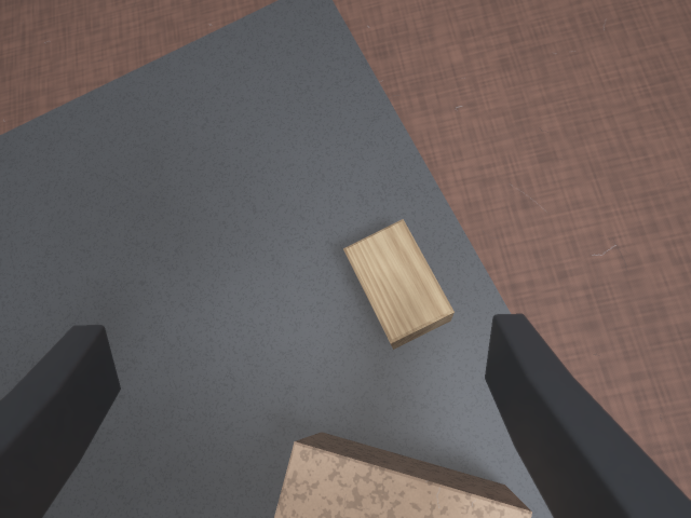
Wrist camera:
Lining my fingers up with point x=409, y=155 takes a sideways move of 51 millimeters to the right.
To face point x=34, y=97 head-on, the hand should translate 178 millimeters to the left and 36 millimeters up.
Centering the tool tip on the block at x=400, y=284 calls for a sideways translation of 38 millimeters to the right.
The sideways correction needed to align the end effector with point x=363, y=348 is 23 millimeters to the right.
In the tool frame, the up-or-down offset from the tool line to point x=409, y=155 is 15 millimeters up.
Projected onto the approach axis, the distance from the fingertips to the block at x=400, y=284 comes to 82 millimeters.
